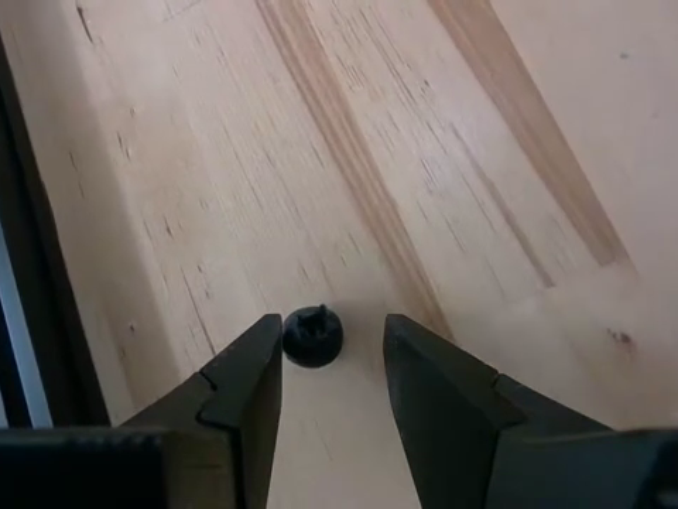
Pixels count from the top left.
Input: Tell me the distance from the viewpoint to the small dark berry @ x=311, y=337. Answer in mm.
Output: 110 mm.
